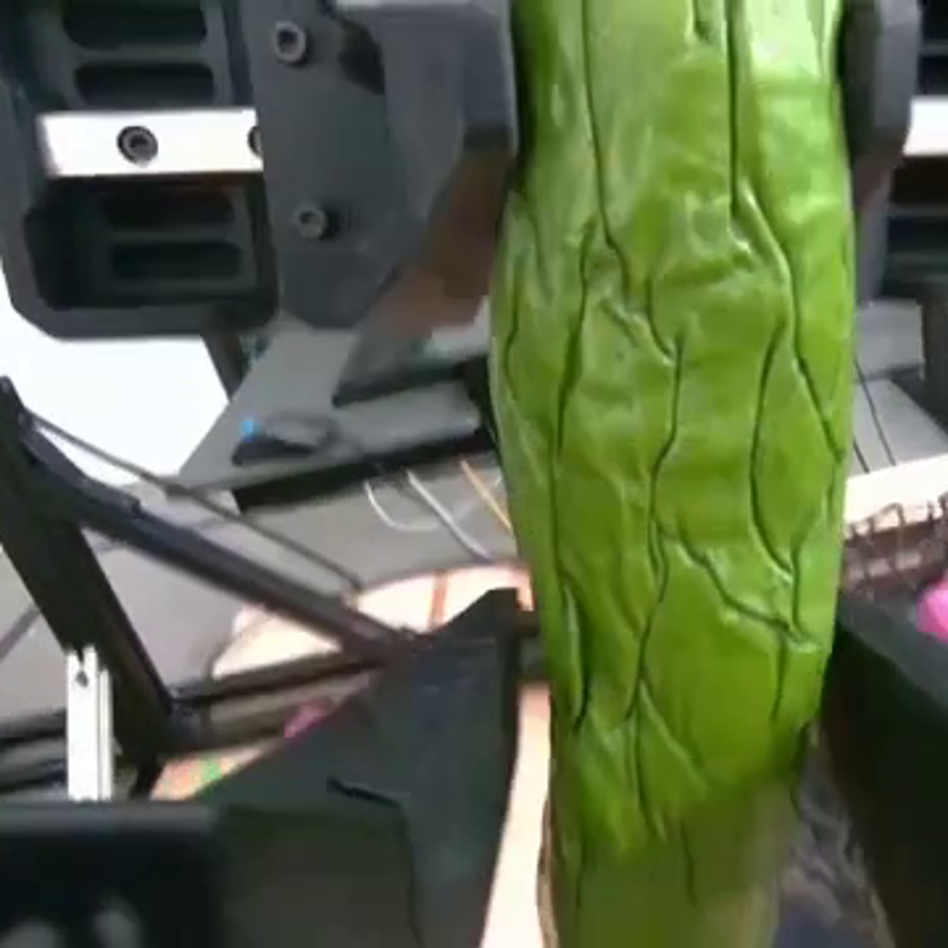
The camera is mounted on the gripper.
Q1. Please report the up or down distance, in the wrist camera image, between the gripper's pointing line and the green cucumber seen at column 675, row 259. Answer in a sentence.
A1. The up/down move of the end effector in its own frame that lines it up with the green cucumber seen at column 675, row 259 is 1.8 in up.

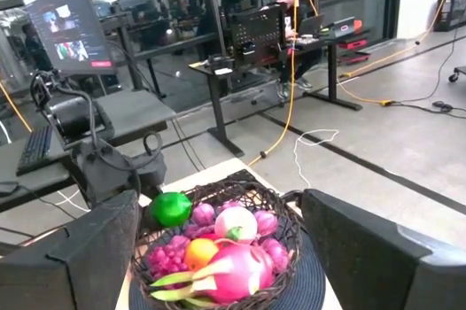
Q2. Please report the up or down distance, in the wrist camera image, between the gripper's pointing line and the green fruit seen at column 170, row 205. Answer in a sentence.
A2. The up/down move of the end effector in its own frame that lines it up with the green fruit seen at column 170, row 205 is 8.9 in down.

